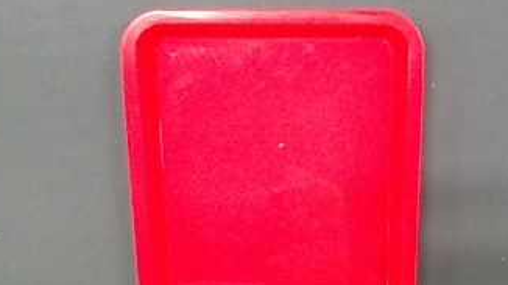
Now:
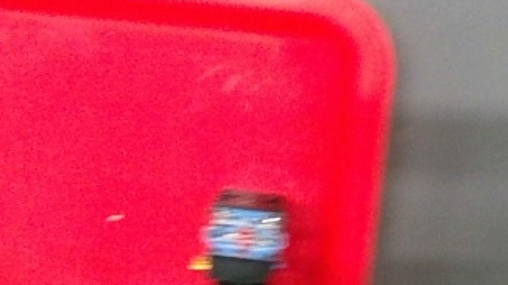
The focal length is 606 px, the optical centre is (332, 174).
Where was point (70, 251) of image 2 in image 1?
[256, 166]
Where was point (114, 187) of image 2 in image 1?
[280, 127]
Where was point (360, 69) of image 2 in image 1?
[409, 50]
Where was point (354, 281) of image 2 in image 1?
[413, 163]
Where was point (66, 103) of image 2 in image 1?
[255, 84]
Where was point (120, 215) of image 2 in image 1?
[283, 143]
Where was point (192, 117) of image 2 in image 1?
[321, 85]
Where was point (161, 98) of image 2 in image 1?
[304, 77]
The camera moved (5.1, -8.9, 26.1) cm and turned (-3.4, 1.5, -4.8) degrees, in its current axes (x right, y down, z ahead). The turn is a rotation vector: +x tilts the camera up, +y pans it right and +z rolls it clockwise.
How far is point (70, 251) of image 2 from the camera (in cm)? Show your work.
Match in image 1: (256, 166)
Lens distortion: small
Corrected for the turn = (256, 166) rotated by (3.4, -1.5, 4.8) degrees = (242, 123)
Parallax in x = 242 - 70 = 172 px
Pixels from centre = 242 - 332 = -90 px
Depth = (focal length · move right - pixels from centre · move ahead) / parallax = (606 · 5.1 - (-90) · 26.1) / 172 = (3090.6 - (-2349)) / 172 = 5439.6 / 172 = 31.6 cm
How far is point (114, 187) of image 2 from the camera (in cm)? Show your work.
Match in image 1: (280, 127)
Lens distortion: small
Corrected for the turn = (280, 127) rotated by (3.4, -1.5, 4.8) degrees = (269, 86)
Parallax in x = 269 - 114 = 155 px
Pixels from centre = 269 - 332 = -63 px
Depth = (focal length · move right - pixels from centre · move ahead) / parallax = (606 · 5.1 - (-63) · 26.1) / 155 = (3090.6 - (-1644.3)) / 155 = 4734.9 / 155 = 30.5 cm
